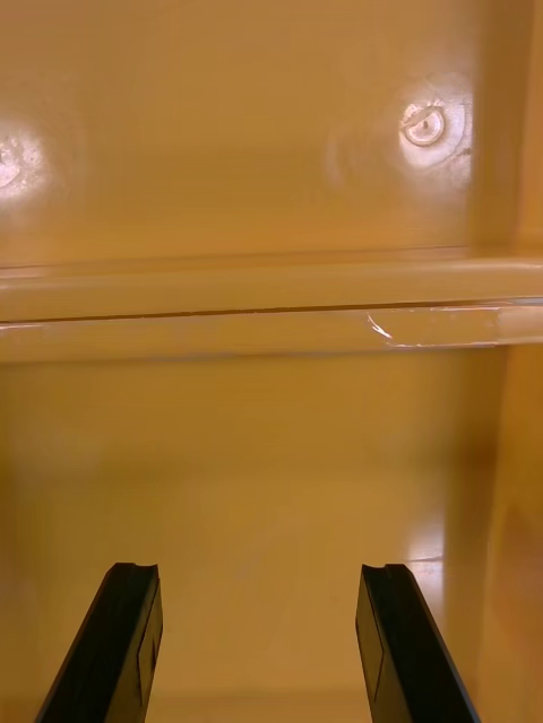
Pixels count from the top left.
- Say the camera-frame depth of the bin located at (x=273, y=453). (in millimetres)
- 243 mm
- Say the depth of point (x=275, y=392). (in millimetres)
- 235 mm
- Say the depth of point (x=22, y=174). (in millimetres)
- 211 mm
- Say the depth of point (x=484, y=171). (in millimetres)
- 211 mm
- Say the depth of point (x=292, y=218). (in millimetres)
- 215 mm
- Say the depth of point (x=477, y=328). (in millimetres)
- 164 mm
